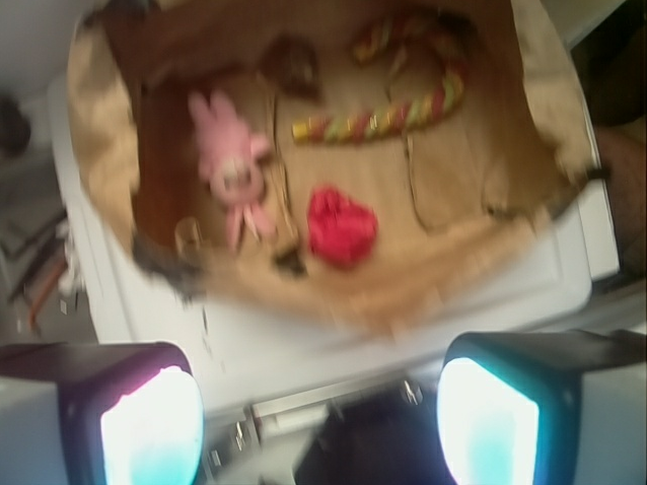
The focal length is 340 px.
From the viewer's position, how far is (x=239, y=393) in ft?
0.883

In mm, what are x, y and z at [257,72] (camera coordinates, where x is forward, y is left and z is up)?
(263, 53, 136)

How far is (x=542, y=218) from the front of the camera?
15.5cm

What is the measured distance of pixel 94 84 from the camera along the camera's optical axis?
14.2 centimetres

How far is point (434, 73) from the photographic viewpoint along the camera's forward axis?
26.1cm

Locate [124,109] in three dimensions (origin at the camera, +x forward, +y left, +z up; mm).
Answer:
(147, 92, 62)

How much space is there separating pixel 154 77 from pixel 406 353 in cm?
29.3

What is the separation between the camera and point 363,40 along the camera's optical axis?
0.258m

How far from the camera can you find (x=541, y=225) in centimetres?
15.4

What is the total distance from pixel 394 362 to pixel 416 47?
252mm

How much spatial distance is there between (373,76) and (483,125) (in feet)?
0.306

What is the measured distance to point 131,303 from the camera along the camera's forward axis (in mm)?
263

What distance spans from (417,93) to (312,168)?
0.332 feet

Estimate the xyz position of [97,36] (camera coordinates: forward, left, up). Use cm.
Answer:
(13.6, 10.1, 9.3)

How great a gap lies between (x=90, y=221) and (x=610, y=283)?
1.489 feet

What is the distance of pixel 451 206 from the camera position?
26.1 centimetres

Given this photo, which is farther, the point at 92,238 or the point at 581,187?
the point at 92,238

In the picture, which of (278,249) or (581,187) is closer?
(581,187)

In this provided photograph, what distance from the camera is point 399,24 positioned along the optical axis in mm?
250

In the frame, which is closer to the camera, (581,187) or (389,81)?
(581,187)

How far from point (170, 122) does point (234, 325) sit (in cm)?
17.0
